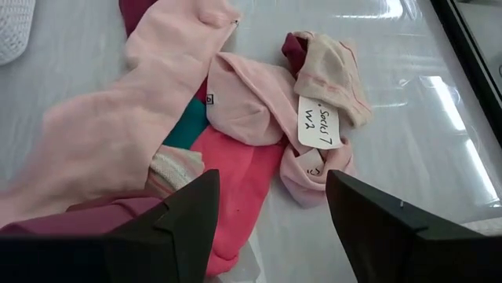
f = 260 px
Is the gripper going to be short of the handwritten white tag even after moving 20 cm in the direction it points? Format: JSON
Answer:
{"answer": false}
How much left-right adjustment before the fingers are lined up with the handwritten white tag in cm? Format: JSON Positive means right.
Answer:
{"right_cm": 4.2}
